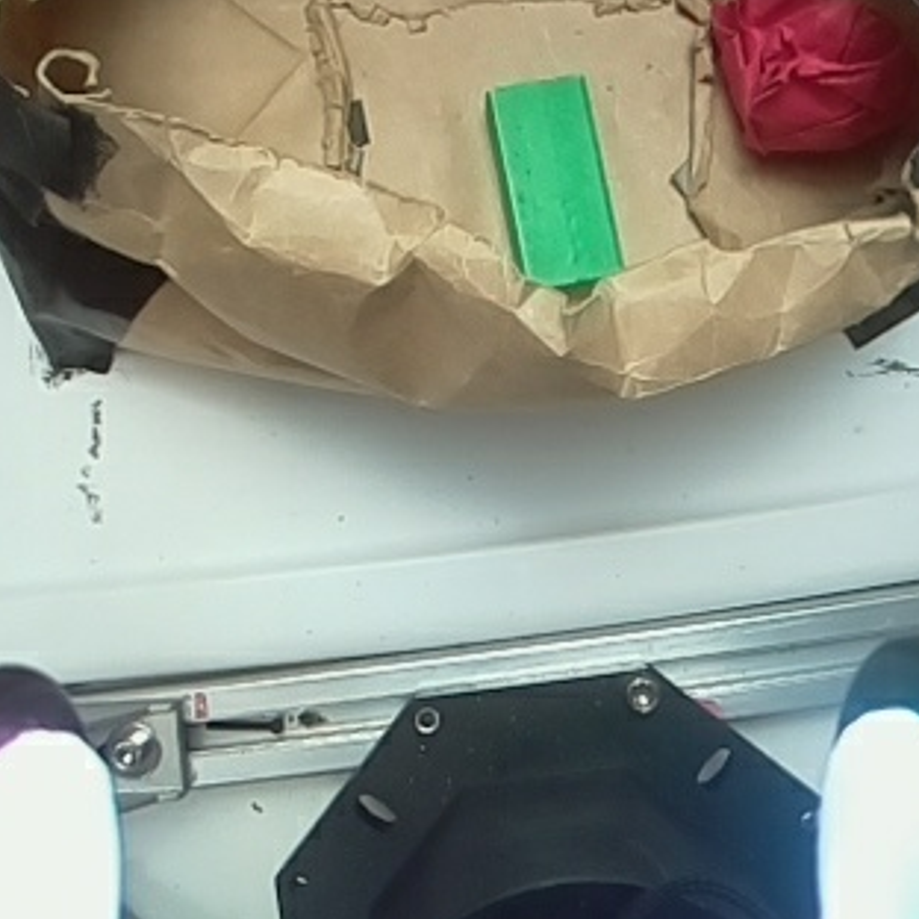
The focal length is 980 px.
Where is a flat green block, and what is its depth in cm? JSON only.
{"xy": [558, 178], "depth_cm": 28.5}
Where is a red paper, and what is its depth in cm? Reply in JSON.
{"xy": [817, 66], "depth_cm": 24.7}
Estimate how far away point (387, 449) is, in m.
0.29
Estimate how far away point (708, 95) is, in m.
0.29
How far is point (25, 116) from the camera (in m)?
0.17
